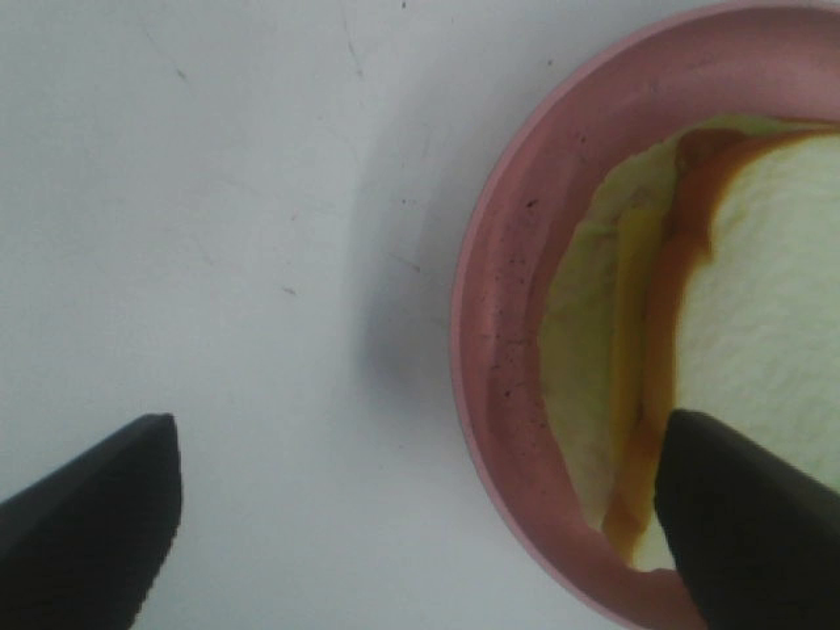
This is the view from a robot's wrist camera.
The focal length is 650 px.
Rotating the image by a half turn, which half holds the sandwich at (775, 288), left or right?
left

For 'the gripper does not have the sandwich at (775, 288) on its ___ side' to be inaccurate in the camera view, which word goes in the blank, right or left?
right

